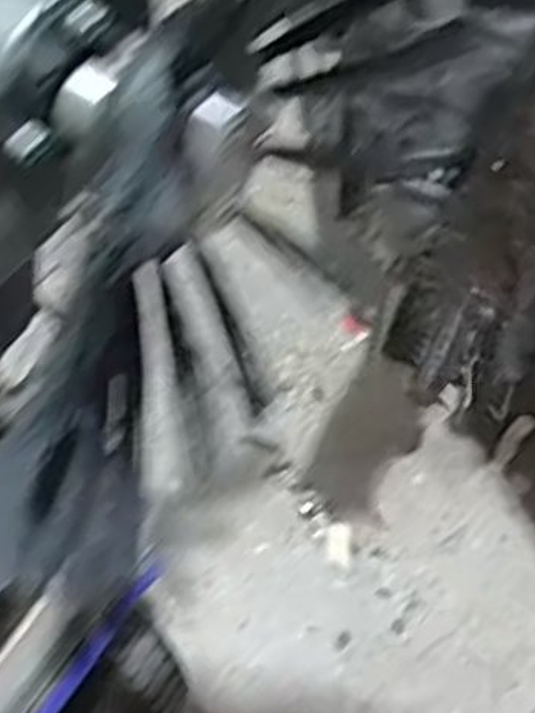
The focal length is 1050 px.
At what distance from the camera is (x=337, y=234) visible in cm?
86.8

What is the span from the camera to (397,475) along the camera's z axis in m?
0.80

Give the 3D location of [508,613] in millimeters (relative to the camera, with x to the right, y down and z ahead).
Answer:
(171, 184, 759)

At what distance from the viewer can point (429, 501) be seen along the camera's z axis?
31.14 inches

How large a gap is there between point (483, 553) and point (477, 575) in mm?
17

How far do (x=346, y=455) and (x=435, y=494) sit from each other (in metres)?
0.07

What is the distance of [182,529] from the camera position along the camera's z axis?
762 millimetres

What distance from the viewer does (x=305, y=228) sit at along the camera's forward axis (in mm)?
870

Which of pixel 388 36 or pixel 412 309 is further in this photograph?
pixel 388 36

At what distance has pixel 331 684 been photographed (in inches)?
28.64

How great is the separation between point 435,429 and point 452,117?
0.23m

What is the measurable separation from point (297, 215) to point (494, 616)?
0.35m

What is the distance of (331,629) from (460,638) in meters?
0.09

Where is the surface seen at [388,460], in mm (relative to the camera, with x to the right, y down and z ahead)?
(91, 79, 804)

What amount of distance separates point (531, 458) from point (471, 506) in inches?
2.45

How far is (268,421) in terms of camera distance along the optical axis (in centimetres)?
81.9

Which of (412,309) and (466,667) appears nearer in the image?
(412,309)

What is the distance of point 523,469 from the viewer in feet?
2.65

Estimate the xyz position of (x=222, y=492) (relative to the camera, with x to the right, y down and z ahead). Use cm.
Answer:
(-3.4, 10.2, 78.3)

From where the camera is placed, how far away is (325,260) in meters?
0.87
